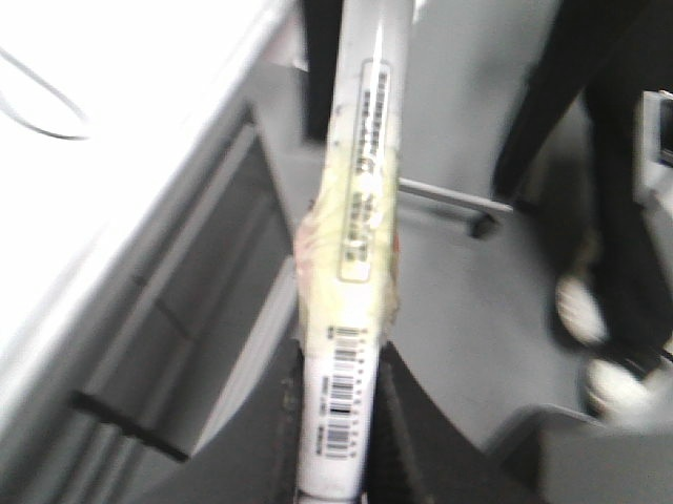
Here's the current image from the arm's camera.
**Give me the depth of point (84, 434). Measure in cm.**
39.9 centimeters.

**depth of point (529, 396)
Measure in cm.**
107.9 centimeters.

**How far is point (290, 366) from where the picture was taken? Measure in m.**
0.097 meters.

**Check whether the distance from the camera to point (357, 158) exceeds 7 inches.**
No.

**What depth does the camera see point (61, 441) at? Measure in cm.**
37.9 centimeters.

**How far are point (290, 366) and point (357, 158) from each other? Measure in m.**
0.043 meters.

